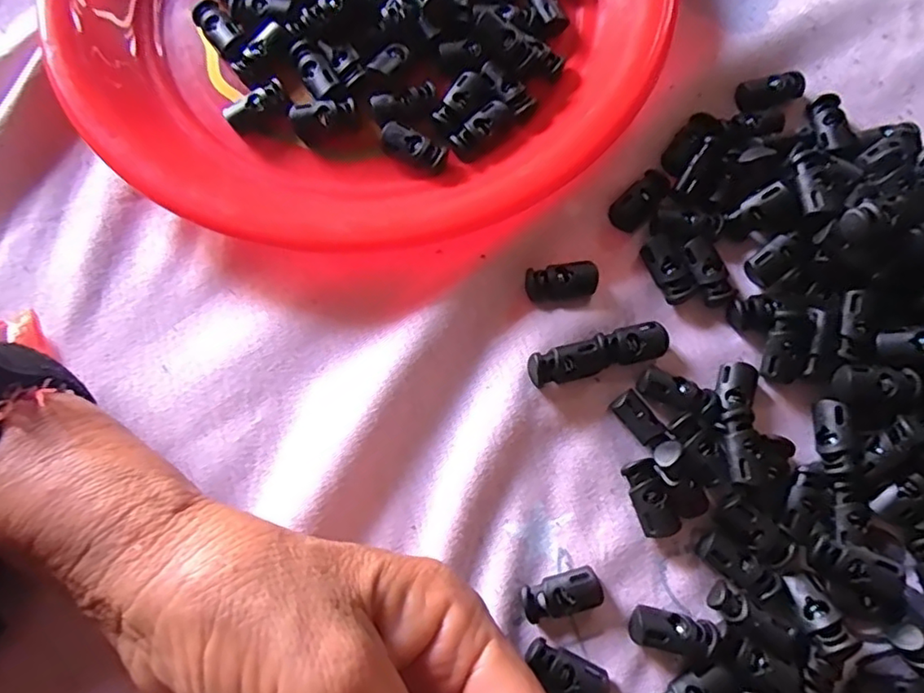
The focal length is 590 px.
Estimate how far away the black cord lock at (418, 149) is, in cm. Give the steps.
Edge pixels: (380, 130), (444, 163)
Actual span: about 3.0 cm
Span in the image = sqrt((444 - 380)^2 + (163 - 130)^2) = 72 px
Distance = focal length * actual span / span in the image = 590 * 3.0 / 72 = 24.6 cm
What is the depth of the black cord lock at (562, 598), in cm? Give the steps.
Edge pixels: (522, 607), (601, 582)
Actual span: about 2.9 cm
Span in the image = sqrt((601 - 522)^2 + (607 - 582)^2) = 83 px
Distance = focal length * actual span / span in the image = 590 * 2.9 / 83 = 20.6 cm
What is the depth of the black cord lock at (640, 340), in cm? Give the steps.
Edge pixels: (606, 350), (669, 336)
Actual span: about 2.5 cm
Span in the image = sqrt((669 - 606)^2 + (350 - 336)^2) = 65 px
Distance = focal length * actual span / span in the image = 590 * 2.5 / 65 = 22.7 cm
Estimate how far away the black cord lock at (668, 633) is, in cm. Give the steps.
Edge pixels: (628, 622), (718, 643)
Actual span: about 3.1 cm
Span in the image = sqrt((718 - 628)^2 + (643 - 622)^2) = 92 px
Distance = focal length * actual span / span in the image = 590 * 3.1 / 92 = 19.9 cm
